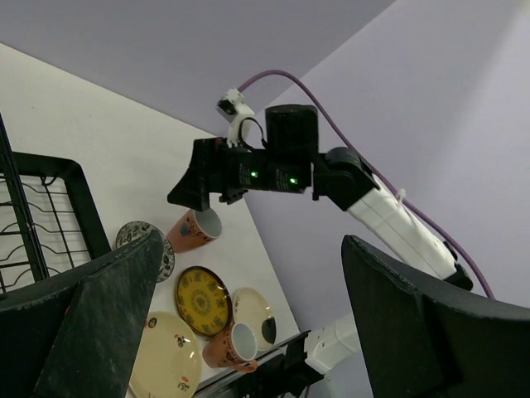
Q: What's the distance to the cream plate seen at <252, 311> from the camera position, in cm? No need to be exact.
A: The distance from the camera to the cream plate seen at <252, 311> comes out to 79 cm.
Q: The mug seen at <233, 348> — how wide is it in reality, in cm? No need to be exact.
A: The width across the mug seen at <233, 348> works out to 7 cm.
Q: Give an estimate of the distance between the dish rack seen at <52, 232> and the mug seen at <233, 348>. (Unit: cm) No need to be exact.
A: The dish rack seen at <52, 232> and the mug seen at <233, 348> sit about 34 cm from each other.
